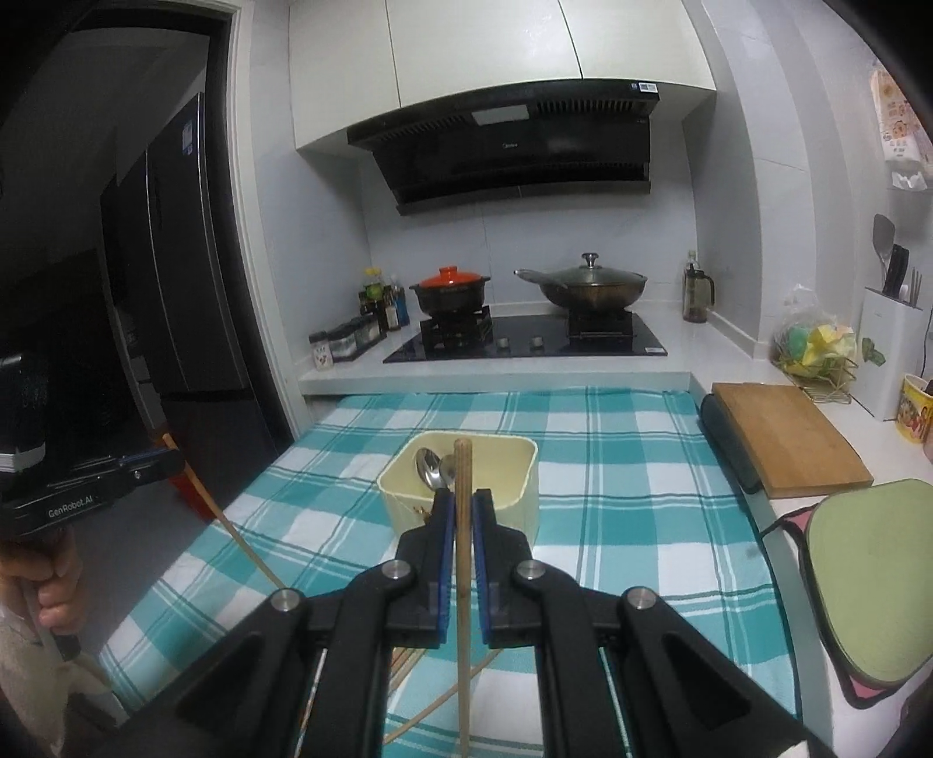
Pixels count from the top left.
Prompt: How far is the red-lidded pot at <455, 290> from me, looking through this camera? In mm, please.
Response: 981 millimetres.

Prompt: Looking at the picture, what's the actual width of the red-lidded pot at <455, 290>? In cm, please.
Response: 20.3 centimetres.

